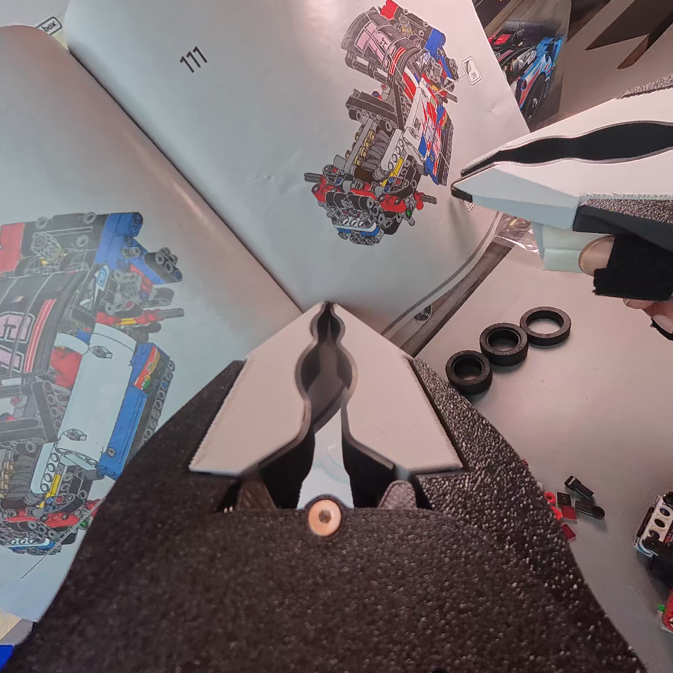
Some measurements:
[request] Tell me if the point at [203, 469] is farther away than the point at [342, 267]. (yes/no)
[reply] no
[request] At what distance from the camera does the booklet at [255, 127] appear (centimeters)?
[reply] 12.8cm
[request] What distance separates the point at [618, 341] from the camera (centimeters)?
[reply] 26.2cm
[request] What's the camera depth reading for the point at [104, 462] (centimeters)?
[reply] 12.5cm
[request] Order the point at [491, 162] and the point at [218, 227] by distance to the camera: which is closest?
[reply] the point at [218, 227]
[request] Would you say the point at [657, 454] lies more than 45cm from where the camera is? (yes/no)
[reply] no
